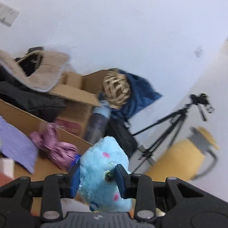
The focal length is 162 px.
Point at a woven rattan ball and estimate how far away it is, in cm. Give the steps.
Pixel: (117, 88)
Edge pixels: (109, 70), (122, 106)
Apparent size = √((122 - 109)² + (106 - 70)²) = 38 px
Actual size ≈ 20.7 cm
Distance = focal length × actual size / apparent size = 162 × 20.7 / 38 = 88.2 cm
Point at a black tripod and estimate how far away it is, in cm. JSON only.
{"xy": [175, 125], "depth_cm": 99.8}
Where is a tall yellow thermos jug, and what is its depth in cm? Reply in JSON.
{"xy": [183, 157], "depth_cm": 44.3}
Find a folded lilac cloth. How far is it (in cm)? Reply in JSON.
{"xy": [13, 133], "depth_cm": 28.6}
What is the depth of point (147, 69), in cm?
100.8
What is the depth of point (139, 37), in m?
0.85
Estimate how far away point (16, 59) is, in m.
0.63
